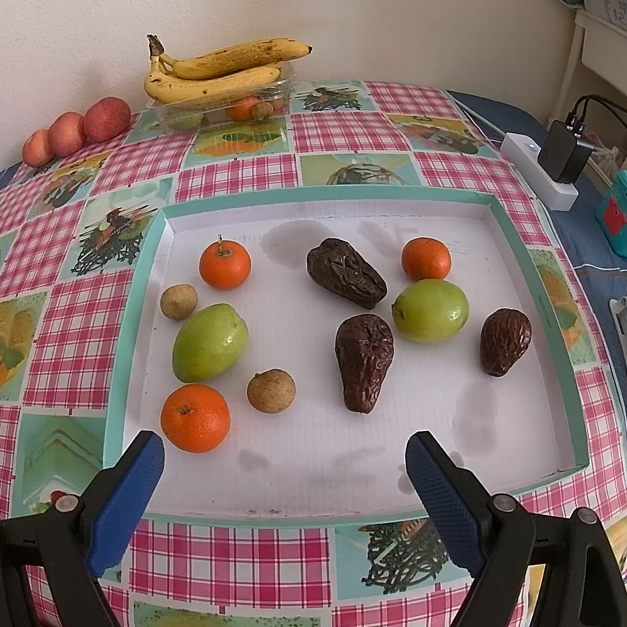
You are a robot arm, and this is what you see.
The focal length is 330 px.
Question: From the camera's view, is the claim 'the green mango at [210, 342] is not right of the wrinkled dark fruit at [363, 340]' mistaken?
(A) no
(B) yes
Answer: A

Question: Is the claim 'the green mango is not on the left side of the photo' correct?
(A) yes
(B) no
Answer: B

